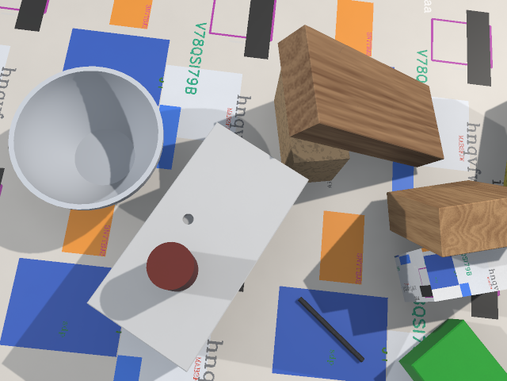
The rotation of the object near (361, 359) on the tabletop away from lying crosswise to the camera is 44°.
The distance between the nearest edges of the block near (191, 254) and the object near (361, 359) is 1.5 inches.
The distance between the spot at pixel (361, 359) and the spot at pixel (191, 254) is 6.3 inches.
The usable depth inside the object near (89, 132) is 1.7 inches.
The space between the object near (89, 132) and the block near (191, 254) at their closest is 0.9 inches.
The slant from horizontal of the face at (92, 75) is 81°.
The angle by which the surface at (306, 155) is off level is 0°.
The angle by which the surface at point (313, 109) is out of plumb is 40°.
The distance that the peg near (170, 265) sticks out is 1.2 inches.
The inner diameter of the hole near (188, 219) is 0.2 inches.
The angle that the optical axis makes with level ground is 76°.
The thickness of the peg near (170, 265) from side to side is 0.9 inches.
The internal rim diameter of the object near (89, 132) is 3.5 inches.
